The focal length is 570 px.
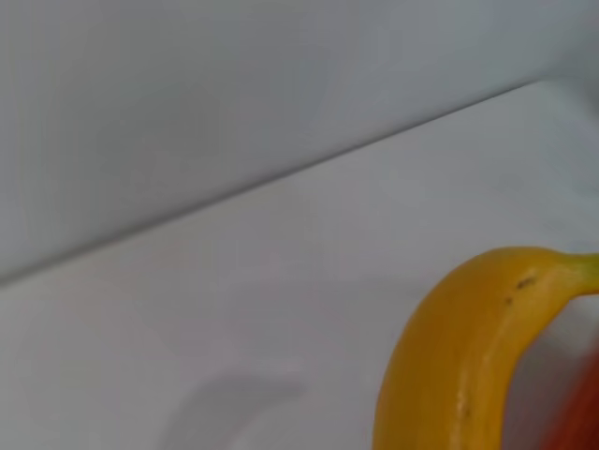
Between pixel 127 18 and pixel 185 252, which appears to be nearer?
pixel 127 18

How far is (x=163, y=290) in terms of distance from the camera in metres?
0.501

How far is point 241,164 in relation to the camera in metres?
0.544

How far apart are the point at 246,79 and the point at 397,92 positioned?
0.644 feet

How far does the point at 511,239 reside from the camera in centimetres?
58.2

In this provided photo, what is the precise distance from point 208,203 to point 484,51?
0.339 m

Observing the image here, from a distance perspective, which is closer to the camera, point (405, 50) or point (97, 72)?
point (97, 72)

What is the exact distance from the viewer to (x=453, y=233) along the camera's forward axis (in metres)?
0.569

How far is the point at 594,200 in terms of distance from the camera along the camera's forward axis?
64.5 cm

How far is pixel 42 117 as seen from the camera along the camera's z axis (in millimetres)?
391

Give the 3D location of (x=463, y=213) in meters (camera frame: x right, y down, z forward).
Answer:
(0.176, -0.015, 0.591)

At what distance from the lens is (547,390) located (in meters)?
0.482

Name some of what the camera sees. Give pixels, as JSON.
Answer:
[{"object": "banana", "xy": [459, 356]}]

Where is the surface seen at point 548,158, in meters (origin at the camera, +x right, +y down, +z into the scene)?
(0.297, -0.080, 0.668)

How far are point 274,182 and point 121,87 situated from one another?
21.1cm

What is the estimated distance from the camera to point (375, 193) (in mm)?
596

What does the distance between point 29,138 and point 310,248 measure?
10.22 inches

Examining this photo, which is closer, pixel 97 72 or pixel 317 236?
pixel 97 72
